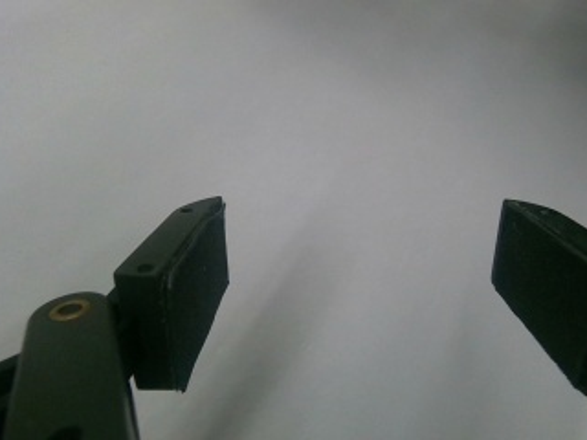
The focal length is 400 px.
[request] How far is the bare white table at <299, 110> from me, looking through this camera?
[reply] About 20.8cm from the camera.
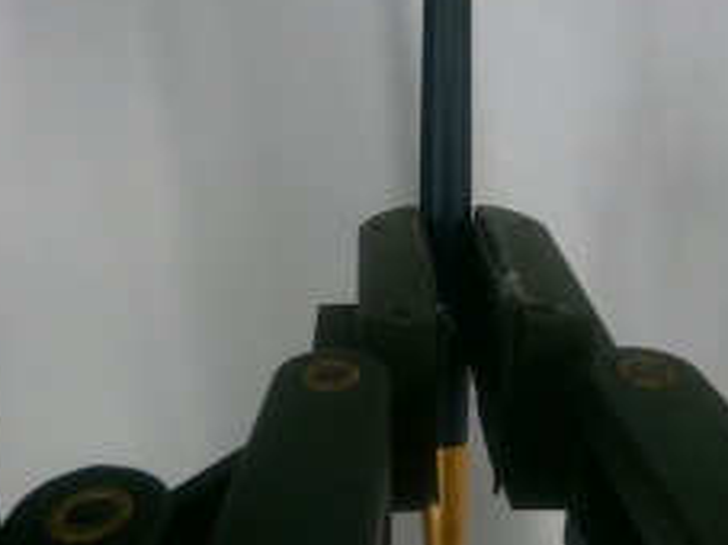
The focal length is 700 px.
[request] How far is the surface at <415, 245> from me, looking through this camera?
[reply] About 9.0cm from the camera.
